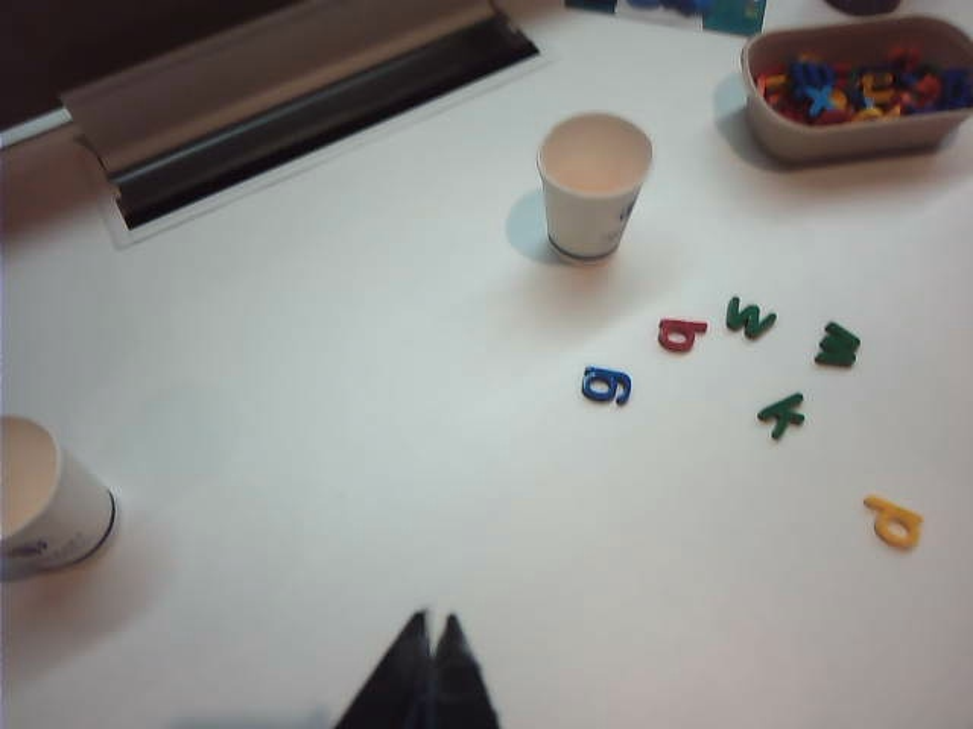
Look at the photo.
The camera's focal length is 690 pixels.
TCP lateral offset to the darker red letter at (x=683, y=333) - 132 millimetres to the right
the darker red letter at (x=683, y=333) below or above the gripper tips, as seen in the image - above
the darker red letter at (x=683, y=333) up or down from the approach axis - down
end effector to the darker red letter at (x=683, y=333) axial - 363 millimetres
